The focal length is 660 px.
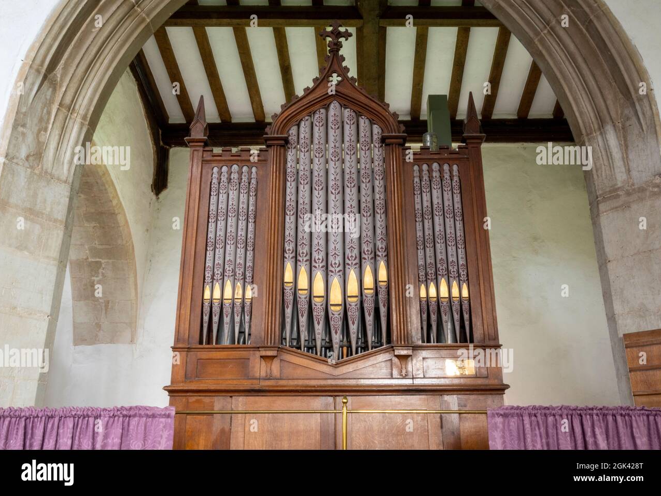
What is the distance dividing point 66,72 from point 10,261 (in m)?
1.49

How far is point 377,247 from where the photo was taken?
536 centimetres

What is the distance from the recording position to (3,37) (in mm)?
4592

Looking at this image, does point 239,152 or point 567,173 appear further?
point 567,173

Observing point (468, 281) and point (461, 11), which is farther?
point (461, 11)

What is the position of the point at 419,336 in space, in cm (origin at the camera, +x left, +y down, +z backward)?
(-68, 68, -503)

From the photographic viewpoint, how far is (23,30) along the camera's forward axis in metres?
4.62

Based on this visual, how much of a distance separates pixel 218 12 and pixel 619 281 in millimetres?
5162

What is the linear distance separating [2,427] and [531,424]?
3162mm

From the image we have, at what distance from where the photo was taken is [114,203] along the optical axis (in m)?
7.81

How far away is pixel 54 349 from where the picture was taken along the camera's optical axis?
338 inches

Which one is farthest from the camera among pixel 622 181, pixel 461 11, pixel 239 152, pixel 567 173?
pixel 567 173

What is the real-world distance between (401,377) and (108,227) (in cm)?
470

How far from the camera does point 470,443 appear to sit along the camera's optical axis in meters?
4.66

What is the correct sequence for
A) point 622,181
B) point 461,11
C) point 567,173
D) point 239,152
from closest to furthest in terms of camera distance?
1. point 622,181
2. point 239,152
3. point 461,11
4. point 567,173

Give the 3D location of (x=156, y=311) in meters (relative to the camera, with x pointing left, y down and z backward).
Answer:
(2.24, 0.81, -8.44)

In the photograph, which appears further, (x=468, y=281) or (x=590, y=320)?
(x=590, y=320)

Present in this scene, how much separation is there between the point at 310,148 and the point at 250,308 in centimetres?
155

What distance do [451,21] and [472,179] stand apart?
2616mm

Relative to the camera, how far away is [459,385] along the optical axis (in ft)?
15.8

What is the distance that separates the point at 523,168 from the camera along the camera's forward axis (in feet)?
29.6

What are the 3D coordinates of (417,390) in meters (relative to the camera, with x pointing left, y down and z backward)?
(-0.64, 1.05, -4.83)

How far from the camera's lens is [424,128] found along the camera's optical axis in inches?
352
